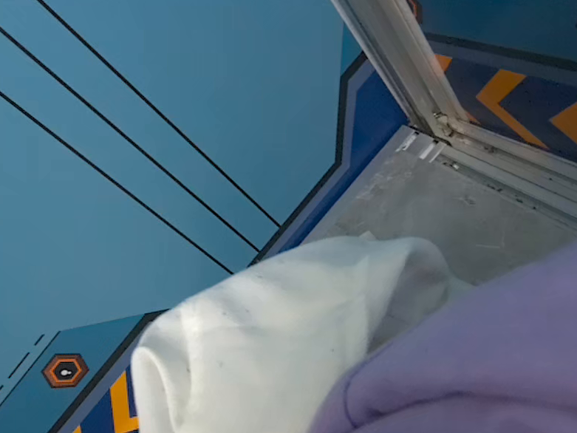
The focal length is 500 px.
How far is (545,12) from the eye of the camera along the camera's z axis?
35.4 cm

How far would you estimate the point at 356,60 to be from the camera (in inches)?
21.09

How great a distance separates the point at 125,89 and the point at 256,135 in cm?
13.6

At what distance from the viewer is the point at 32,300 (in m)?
0.463

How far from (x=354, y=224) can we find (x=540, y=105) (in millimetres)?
185

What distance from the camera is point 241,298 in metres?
0.189

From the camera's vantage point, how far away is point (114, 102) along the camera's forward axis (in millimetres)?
436

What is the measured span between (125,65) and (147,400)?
0.329 meters

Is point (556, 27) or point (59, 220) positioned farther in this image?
point (59, 220)

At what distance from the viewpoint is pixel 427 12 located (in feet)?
1.523

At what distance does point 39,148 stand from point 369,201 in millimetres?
314

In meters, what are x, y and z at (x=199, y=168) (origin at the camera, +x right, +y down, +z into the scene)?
(-0.090, -0.043, 0.496)

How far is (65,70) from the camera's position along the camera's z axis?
41.0 centimetres

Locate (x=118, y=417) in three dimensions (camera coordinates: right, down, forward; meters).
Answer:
(-0.204, 0.225, 0.559)

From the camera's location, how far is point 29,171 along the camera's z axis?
1.385ft

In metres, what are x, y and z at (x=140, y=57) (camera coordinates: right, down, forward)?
(-0.129, -0.126, 0.434)

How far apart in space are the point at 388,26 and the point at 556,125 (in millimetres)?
170

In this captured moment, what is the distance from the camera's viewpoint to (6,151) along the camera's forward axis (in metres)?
0.408

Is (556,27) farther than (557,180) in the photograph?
No

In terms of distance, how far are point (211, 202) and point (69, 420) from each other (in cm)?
28.6
